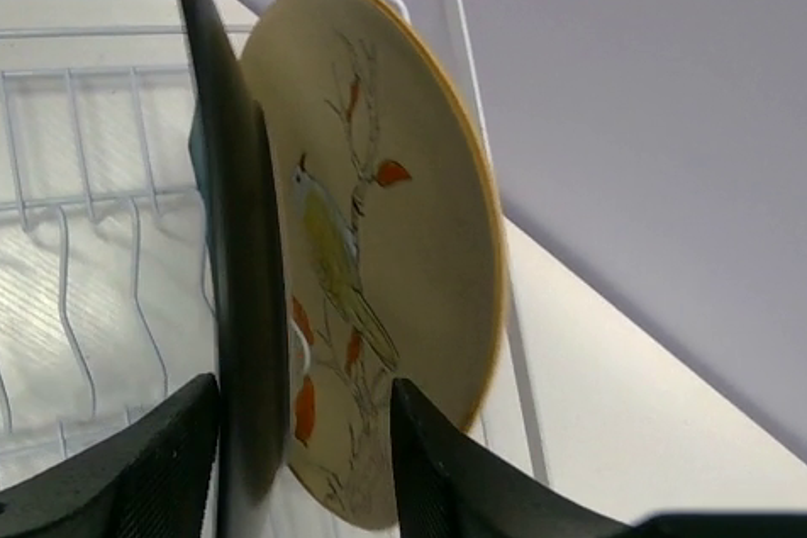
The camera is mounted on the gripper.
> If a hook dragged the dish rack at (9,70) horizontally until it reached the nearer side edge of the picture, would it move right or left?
left
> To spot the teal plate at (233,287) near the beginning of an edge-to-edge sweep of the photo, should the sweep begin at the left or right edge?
left
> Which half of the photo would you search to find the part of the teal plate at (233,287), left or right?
left
